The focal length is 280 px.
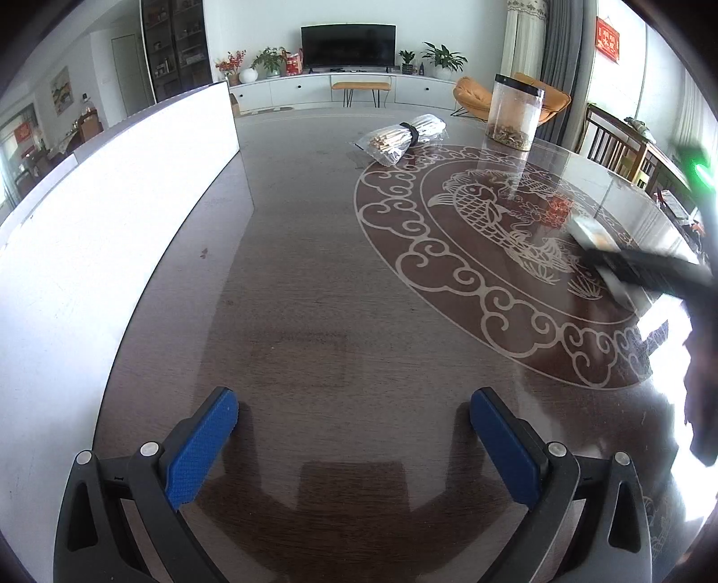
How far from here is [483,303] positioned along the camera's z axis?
5.83 inches

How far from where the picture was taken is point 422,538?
8.0 centimetres

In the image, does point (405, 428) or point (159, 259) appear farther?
point (159, 259)

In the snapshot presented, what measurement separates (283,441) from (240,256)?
12.3cm

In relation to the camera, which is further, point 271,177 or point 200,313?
point 271,177

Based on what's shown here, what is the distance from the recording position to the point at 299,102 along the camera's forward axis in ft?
6.892

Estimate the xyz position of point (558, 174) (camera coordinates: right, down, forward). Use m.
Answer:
(0.312, -0.208, 0.290)

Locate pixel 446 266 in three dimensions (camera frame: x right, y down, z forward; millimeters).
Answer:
(60, -28, 165)

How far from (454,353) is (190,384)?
135 millimetres

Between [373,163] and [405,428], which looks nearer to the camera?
[405,428]

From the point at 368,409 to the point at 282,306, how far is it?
72 millimetres

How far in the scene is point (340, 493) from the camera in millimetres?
94

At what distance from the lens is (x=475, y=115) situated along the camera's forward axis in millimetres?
1414

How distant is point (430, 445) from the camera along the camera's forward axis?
4.11 inches

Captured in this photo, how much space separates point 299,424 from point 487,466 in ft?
0.280

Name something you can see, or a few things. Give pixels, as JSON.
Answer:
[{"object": "white board", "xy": [112, 215]}]

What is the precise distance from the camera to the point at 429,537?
3.16 inches

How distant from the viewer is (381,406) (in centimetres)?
11.6
